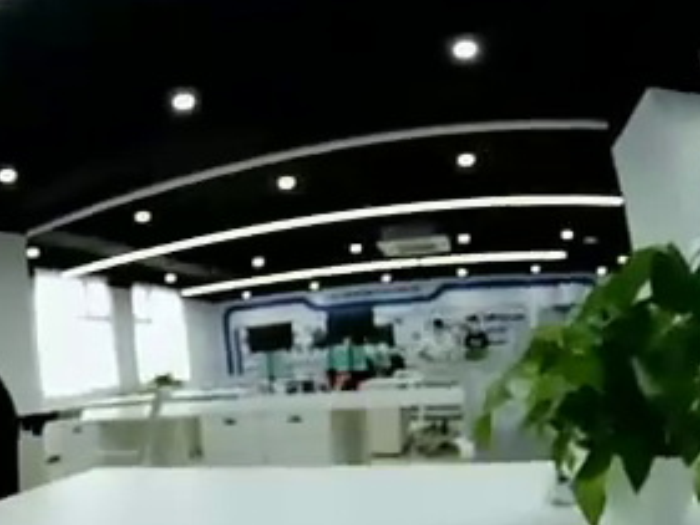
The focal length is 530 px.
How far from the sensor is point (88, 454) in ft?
9.308

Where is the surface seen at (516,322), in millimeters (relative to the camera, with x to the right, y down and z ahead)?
(1715, 508, 5229)

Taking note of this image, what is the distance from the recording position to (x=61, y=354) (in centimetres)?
451.0

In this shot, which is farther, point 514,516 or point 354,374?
point 354,374

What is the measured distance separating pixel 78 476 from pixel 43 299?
163.70 inches

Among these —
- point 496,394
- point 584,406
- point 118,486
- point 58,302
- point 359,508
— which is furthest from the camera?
point 58,302

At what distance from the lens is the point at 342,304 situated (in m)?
5.535

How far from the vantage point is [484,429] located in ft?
2.103

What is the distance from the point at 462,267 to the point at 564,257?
1115mm

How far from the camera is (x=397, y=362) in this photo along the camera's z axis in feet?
16.890

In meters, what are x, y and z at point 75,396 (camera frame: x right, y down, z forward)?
(-2.644, 1.221, 4.489)

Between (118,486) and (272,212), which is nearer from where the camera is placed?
(118,486)

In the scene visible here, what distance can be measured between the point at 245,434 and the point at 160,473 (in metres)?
1.657

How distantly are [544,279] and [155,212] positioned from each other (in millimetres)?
3878

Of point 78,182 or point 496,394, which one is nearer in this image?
point 496,394

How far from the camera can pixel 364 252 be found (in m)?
5.515

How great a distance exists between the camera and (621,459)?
0.435 metres

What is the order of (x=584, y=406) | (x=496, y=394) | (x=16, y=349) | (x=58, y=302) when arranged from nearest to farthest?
(x=584, y=406) → (x=496, y=394) → (x=16, y=349) → (x=58, y=302)

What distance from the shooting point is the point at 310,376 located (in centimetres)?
511.1

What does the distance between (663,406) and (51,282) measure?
531.3 cm

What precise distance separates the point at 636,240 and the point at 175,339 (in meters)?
4.435

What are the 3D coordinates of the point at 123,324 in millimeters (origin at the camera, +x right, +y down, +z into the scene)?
(-2315, 580, 5055)

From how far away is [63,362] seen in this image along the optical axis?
4.520 meters
